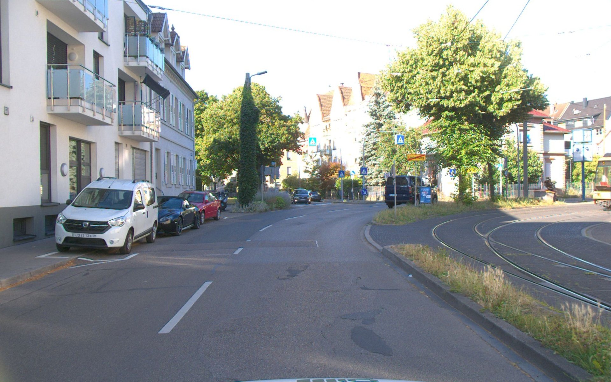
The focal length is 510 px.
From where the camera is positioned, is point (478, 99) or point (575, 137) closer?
point (478, 99)

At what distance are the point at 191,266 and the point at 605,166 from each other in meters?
29.3

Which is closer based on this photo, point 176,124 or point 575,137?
point 176,124

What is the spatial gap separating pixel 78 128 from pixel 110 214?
632cm

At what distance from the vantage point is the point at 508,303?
6.10 meters

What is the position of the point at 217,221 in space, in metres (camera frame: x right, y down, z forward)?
(-4.73, 1.62, 26.19)

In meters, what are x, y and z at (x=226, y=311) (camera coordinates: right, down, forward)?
(-1.11, 1.55, 6.75)

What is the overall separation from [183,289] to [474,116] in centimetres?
2726

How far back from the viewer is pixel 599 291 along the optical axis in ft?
24.5

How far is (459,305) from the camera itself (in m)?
6.92

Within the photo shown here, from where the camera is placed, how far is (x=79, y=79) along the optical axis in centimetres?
1562

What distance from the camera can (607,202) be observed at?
30.1m

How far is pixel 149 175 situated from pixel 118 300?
1973 cm

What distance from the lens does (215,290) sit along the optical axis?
824cm

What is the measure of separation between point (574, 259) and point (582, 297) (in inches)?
149

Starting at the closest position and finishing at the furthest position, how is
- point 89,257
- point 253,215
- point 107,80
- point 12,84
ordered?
1. point 89,257
2. point 12,84
3. point 107,80
4. point 253,215

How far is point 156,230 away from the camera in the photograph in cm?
1559

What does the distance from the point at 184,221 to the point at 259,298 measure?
11.3 meters

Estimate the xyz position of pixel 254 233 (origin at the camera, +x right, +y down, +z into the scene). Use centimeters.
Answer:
(-200, 153, 1821)

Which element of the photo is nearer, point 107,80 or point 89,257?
point 89,257

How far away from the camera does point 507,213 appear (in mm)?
26901

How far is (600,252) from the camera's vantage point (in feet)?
36.6

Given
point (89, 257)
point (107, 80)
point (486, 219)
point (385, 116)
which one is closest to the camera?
point (89, 257)
